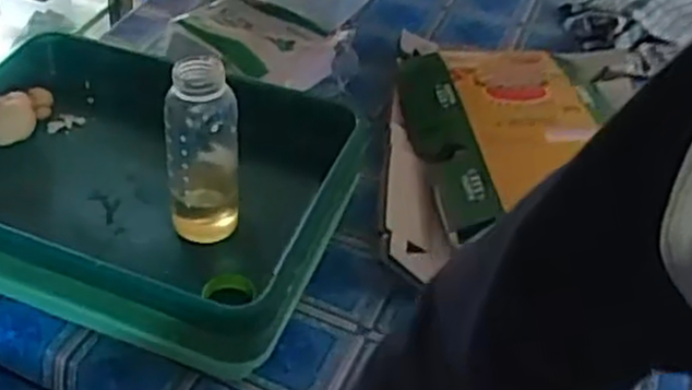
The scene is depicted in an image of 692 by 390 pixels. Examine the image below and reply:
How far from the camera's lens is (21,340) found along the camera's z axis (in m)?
0.644

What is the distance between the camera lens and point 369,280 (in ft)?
2.385

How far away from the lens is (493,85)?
87.9 cm

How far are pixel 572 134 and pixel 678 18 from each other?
29.2cm

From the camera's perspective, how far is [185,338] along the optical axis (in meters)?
0.582

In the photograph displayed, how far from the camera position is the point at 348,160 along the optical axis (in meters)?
0.687

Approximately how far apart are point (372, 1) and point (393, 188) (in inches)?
14.05

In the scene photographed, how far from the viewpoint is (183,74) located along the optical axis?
0.592 meters

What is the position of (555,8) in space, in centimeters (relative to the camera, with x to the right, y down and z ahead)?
(26.2, -24.0, 109.9)

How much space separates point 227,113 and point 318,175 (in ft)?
0.611

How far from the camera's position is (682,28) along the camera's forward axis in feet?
3.316

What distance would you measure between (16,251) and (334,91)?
17.56 inches

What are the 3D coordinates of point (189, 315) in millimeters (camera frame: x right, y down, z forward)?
(-110, 84, 572)

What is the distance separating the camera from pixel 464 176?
2.577 ft

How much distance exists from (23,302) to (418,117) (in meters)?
0.425

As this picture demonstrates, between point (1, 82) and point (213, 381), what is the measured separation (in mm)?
367

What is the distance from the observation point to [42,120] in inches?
29.56

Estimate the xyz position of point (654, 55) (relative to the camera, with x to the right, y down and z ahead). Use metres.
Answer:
(0.343, -0.161, 0.999)
